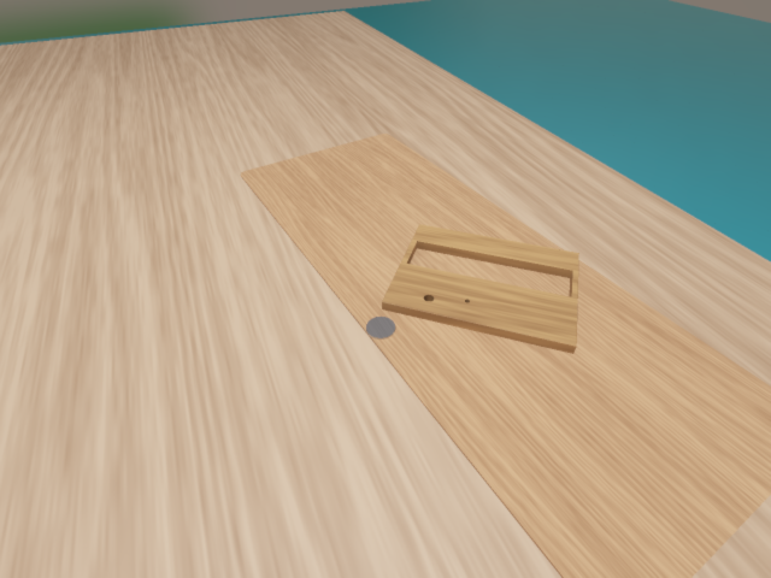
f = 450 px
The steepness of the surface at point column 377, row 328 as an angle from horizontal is 0 degrees.
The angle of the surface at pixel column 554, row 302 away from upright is 90 degrees.
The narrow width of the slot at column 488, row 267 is 3.6 cm.
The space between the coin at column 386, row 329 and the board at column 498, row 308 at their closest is 0.9 cm.
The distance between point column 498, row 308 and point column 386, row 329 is 9.2 cm.
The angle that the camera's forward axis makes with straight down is 47 degrees.
